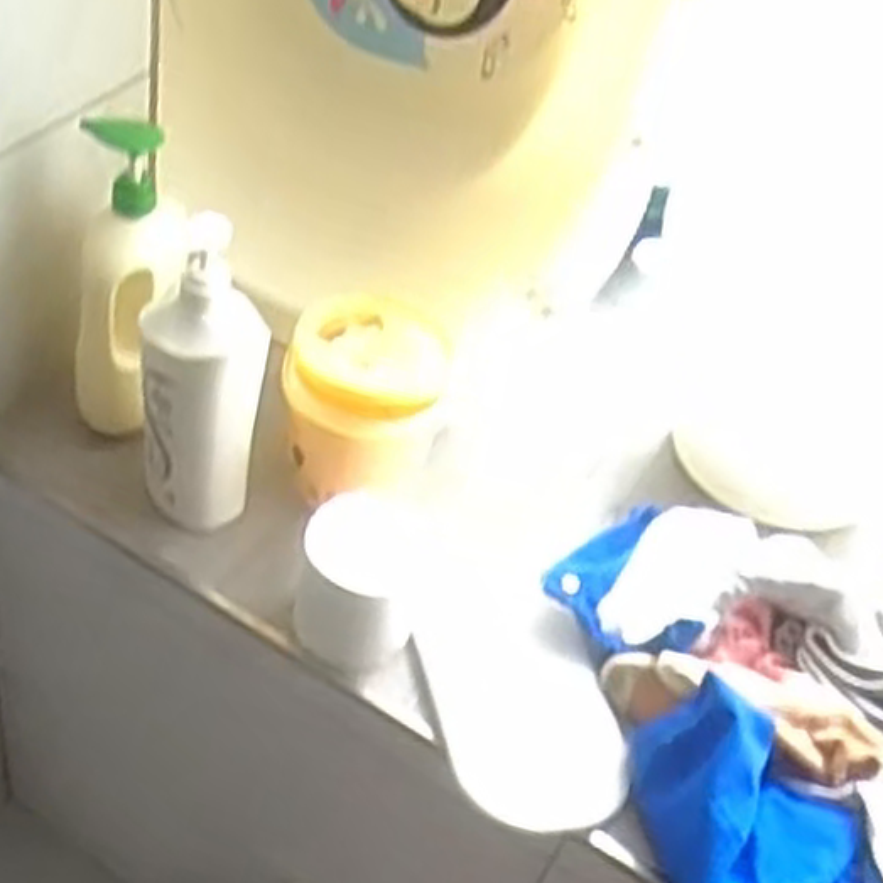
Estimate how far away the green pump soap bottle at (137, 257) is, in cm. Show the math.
Edges: (131, 116), (125, 436)
True span: about 26.0 cm
Span in the image = sqrt((131 - 125)^2 + (436 - 116)^2) = 320 px
Focal length: about 1240 px
Distance = focal length * true span / span in the image = 1240 * 26.0 / 320 = 100.8 cm
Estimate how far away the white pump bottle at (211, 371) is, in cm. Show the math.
Edges: (201, 212), (209, 532)
True span: about 24.6 cm
Span in the image = sqrt((209 - 201)^2 + (532 - 212)^2) = 320 px
Distance = focal length * true span / span in the image = 1240 * 24.6 / 320 = 95.3 cm
